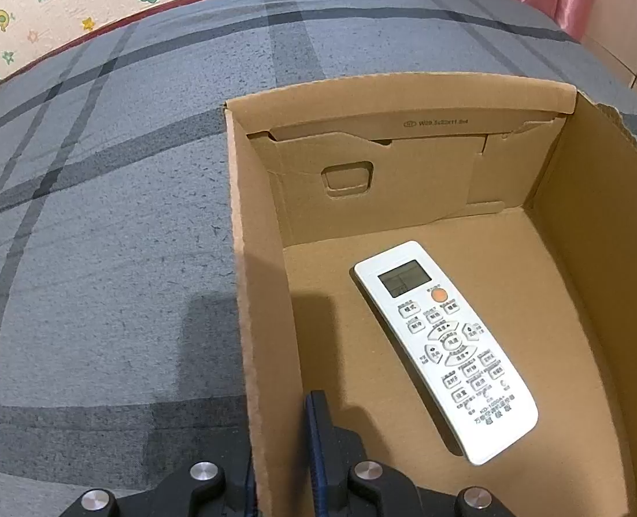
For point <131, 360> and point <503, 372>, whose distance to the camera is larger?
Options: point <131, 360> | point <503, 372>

point <131, 360>

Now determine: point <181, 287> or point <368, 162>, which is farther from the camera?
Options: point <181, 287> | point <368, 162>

point <181, 287>

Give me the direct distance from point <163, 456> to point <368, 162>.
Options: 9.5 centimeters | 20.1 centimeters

20.1 centimeters

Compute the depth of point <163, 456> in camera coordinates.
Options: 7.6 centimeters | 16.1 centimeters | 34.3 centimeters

16.1 centimeters

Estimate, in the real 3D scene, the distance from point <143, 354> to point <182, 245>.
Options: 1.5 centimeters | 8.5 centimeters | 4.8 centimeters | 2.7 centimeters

8.5 centimeters

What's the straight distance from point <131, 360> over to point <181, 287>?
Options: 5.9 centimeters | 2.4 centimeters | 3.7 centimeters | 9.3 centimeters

5.9 centimeters

